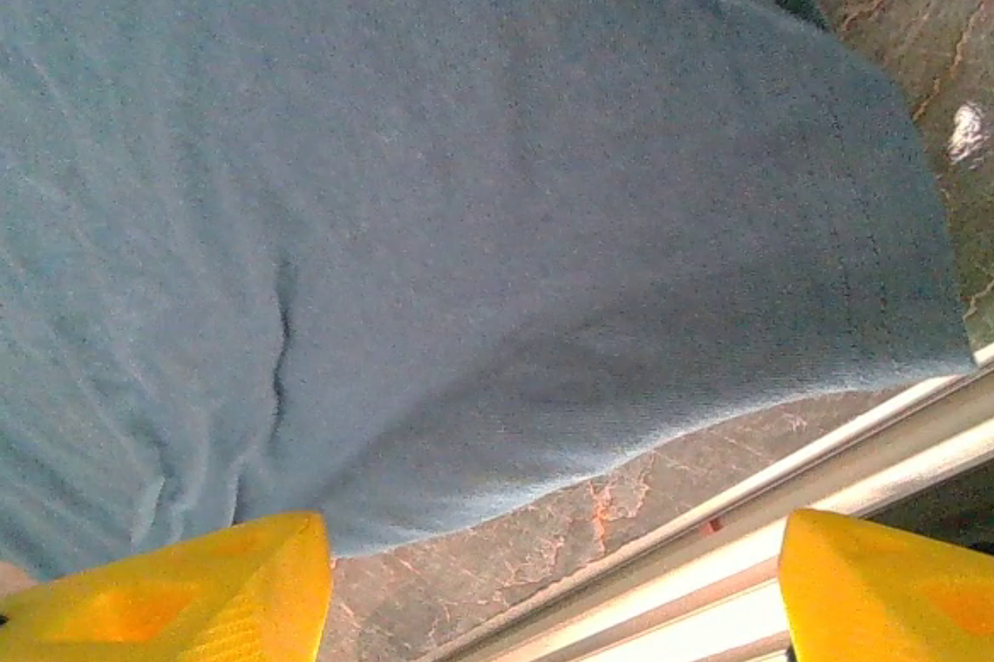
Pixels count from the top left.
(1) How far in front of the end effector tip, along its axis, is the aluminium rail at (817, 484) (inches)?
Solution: About 3 inches.
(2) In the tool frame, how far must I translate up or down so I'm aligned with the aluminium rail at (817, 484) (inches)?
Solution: Down 2 inches.
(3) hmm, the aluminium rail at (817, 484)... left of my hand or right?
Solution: right
